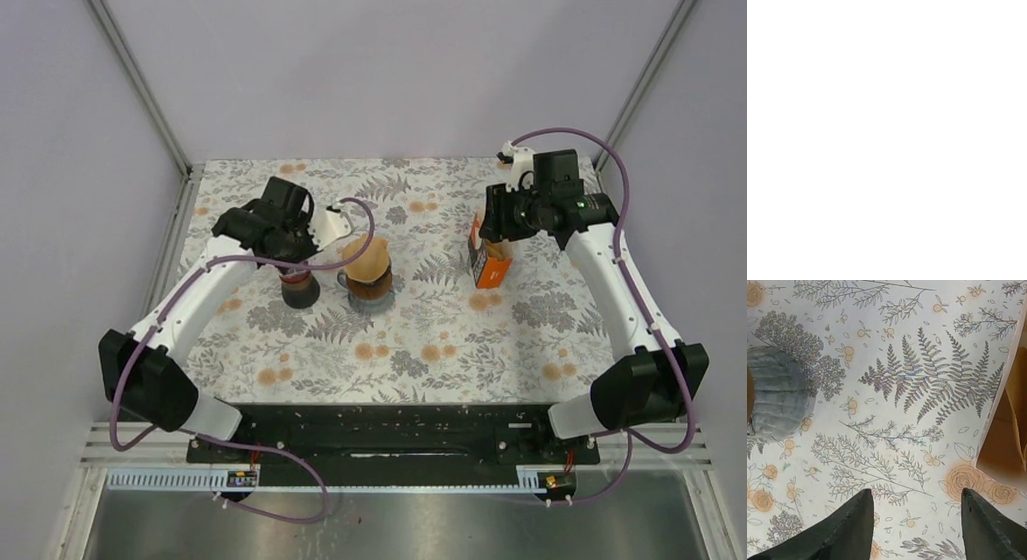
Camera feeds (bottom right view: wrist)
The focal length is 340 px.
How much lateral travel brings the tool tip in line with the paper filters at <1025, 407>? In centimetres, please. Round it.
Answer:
right: 9
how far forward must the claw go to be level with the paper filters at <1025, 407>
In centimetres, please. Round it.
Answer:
13
